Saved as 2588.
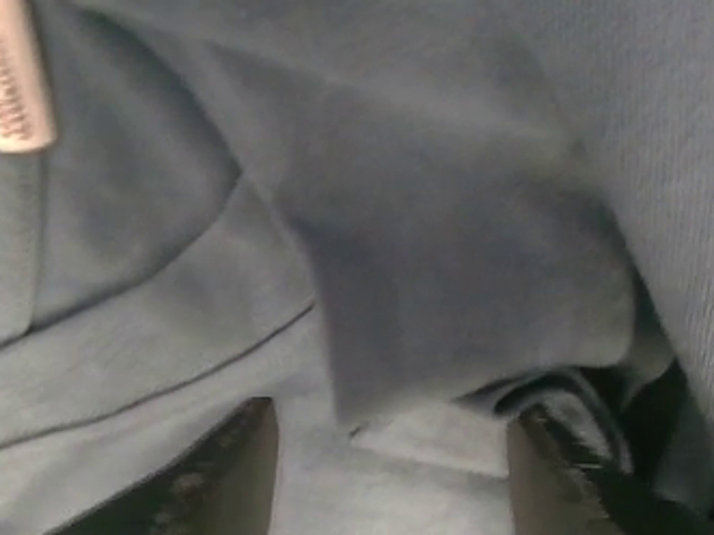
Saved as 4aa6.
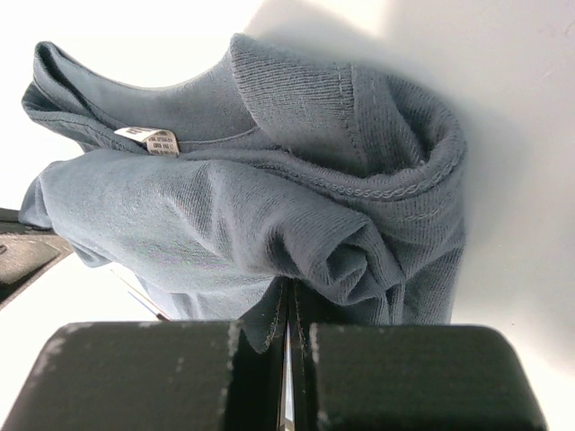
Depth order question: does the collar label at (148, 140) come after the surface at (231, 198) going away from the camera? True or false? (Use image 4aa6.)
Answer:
True
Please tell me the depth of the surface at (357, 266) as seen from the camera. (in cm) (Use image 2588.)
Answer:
13.3
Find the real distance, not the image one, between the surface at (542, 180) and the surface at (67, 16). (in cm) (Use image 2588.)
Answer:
7.3
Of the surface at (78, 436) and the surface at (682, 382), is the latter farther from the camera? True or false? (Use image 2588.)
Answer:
False
